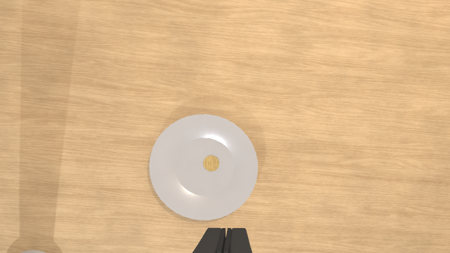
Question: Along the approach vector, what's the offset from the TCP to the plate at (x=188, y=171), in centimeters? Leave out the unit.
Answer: 23.5

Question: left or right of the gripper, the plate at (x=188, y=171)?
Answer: left

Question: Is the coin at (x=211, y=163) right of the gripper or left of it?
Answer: left

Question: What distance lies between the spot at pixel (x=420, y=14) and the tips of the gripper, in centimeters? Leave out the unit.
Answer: 44.8

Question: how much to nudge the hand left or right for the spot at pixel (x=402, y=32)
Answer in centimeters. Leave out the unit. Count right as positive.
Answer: 25.7

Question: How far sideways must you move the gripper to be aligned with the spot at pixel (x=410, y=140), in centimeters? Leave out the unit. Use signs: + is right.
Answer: 28.4

